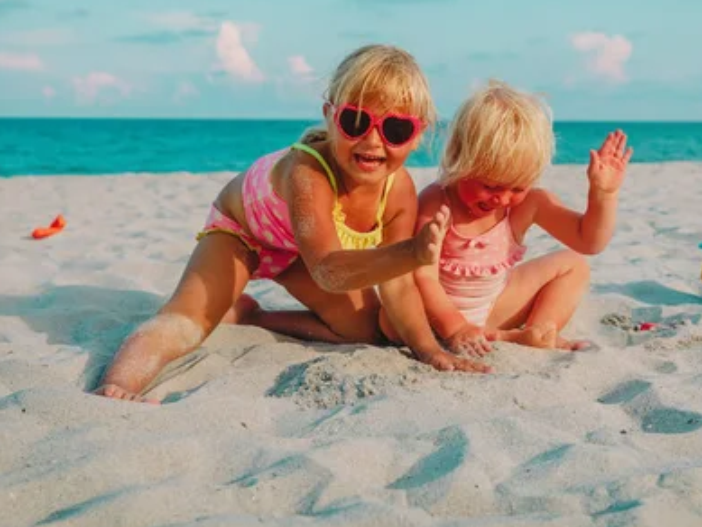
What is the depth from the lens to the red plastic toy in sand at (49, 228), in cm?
627.7
